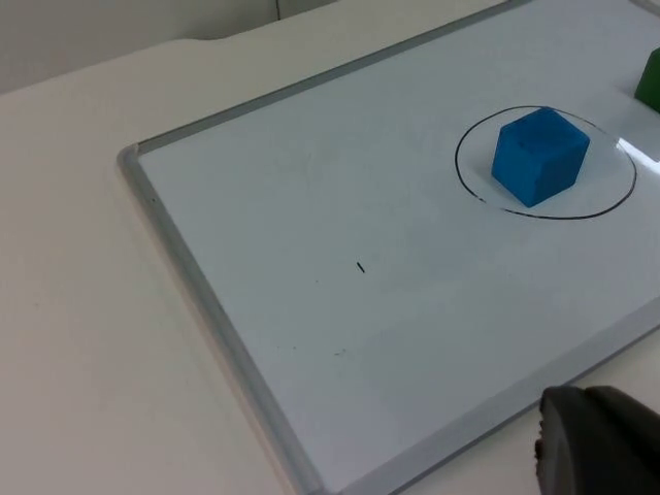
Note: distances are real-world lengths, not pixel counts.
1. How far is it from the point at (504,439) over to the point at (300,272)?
0.189 metres
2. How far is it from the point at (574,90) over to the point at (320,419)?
0.411 metres
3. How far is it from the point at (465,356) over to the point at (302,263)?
0.143 metres
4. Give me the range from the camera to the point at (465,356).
It's 0.429 metres away.
